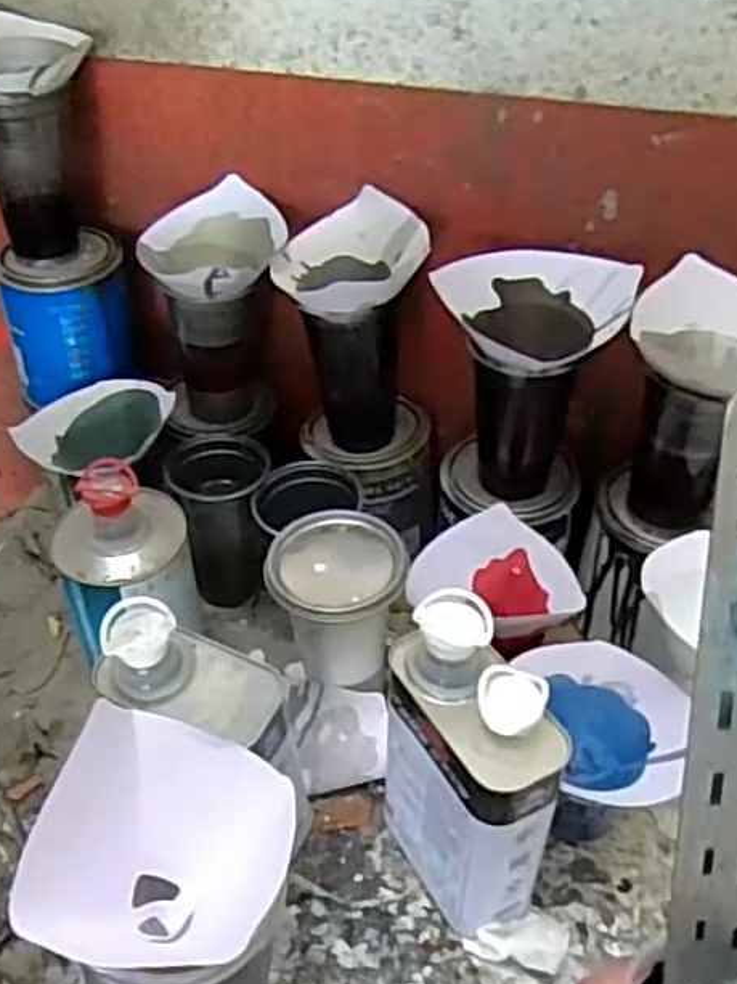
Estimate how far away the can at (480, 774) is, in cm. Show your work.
Opposite edges: (469, 592), (465, 936)
Actual span ≈ 21.4 cm
Span in the image = √((469 - 465)² + (936 - 592)²) = 344 px
Focal length ≈ 940 px
Depth = focal length · actual span / span in the image = 940 · 21.4 / 344 = 58.5 cm
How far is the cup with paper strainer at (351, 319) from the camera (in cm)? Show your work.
Opposite edges: (384, 191), (333, 444)
Actual span ≈ 20.4 cm
Span in the image = √((384 - 333)² + (444 - 191)²) = 258 px
Depth = focal length · actual span / span in the image = 940 · 20.4 / 258 = 74.3 cm
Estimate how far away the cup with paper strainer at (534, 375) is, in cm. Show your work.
Opposite edges: (532, 248), (532, 498)
Actual span ≈ 18.5 cm
Span in the image = 498 - 248 = 250 px
Depth = focal length · actual span / span in the image = 940 · 18.5 / 250 = 69.6 cm
